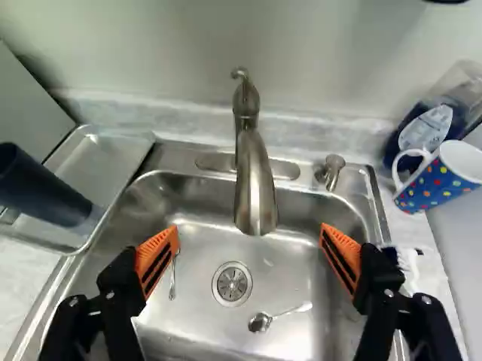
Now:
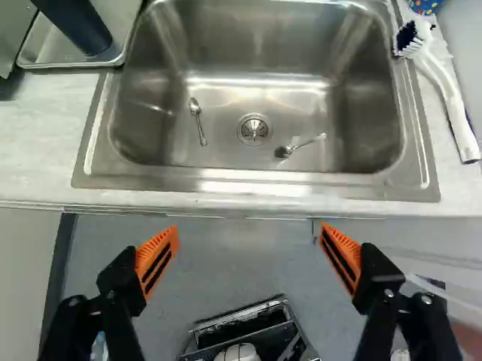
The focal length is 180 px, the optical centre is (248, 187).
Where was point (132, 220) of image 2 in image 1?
hidden
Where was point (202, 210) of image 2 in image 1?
out of view
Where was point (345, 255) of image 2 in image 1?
on the gripper
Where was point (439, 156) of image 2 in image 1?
out of view
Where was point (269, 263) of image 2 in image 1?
out of view
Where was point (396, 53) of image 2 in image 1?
hidden
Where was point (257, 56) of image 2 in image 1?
[241, 209]
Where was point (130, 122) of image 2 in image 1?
hidden
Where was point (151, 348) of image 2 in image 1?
out of view
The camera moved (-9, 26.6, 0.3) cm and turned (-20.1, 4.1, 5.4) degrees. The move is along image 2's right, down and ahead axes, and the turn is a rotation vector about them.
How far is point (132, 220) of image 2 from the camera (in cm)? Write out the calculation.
Same point in image 1: hidden, so can't triangulate
Depth by eye ≈ 116.4 cm
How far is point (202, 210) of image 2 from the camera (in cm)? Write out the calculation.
Same point in image 1: out of view, so can't triangulate
Depth by eye ≈ 30.8 cm
